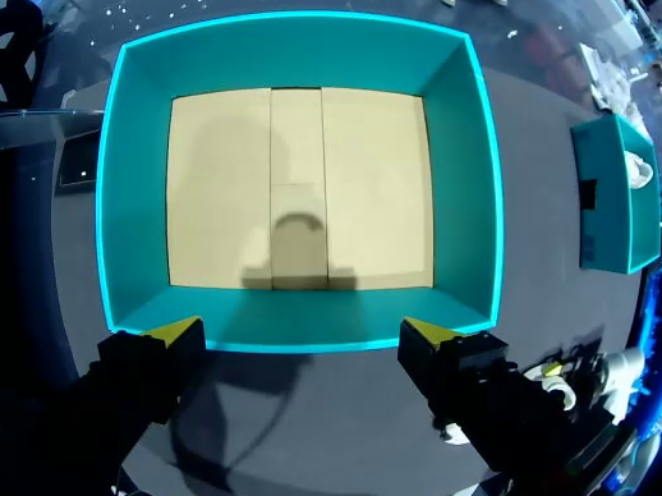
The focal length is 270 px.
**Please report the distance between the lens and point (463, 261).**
Approx. 27.7 cm

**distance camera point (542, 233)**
Approx. 37.5 cm

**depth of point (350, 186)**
Approx. 33.0 cm

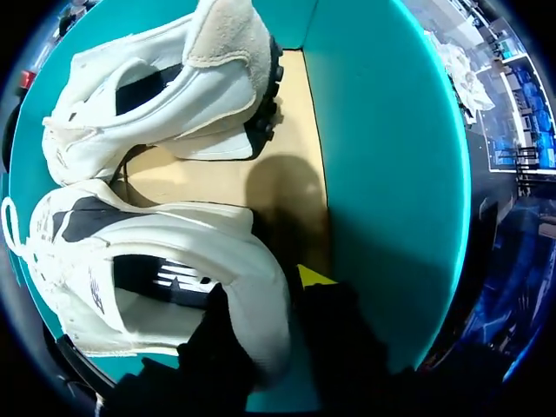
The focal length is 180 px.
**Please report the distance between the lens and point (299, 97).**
Approx. 16.0 cm

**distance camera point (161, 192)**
Approx. 15.5 cm

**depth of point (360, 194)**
Approx. 10.7 cm

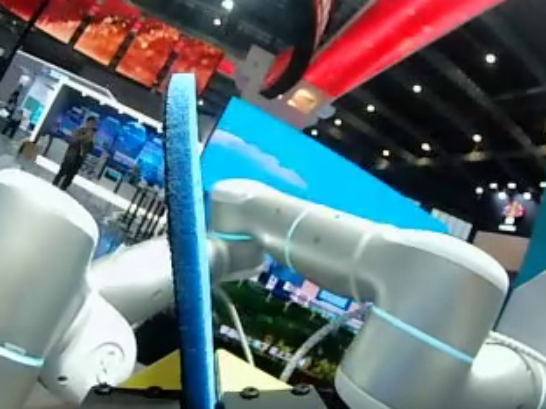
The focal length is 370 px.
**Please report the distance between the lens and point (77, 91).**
Approx. 586.6 cm

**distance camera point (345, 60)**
Approx. 552.1 cm

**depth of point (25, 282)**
Approx. 17.9 cm

